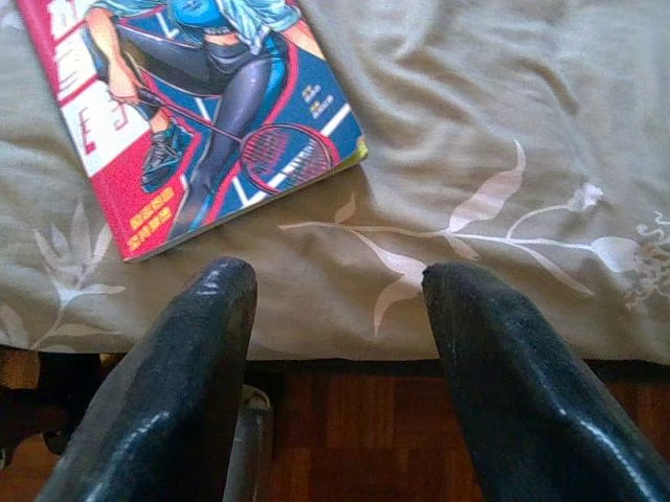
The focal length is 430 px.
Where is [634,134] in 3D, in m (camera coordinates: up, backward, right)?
(0.070, -0.258, 0.188)

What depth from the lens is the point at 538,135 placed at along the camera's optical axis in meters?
0.254

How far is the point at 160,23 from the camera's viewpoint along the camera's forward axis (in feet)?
0.778

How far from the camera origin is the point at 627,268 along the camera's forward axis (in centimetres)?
25.1

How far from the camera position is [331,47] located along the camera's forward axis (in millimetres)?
249

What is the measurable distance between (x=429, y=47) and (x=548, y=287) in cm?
16.3

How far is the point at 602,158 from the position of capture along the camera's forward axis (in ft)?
0.835

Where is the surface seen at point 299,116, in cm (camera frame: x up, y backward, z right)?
(7.1, -23.0, -1.8)

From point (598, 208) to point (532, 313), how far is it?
0.225 metres

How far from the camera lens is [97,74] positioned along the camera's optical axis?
0.234 m

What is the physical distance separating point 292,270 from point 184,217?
0.066 metres

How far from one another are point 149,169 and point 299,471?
1.885ft

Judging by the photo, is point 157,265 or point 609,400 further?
point 157,265

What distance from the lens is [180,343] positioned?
6.3 cm

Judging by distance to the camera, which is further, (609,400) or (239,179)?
(239,179)

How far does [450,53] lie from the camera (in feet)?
0.840

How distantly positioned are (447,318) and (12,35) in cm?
29.0

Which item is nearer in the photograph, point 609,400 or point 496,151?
point 609,400

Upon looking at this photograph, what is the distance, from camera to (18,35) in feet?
0.786

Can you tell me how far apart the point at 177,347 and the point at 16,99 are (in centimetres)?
25.2

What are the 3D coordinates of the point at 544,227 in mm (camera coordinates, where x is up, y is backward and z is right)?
(11, -248, 127)
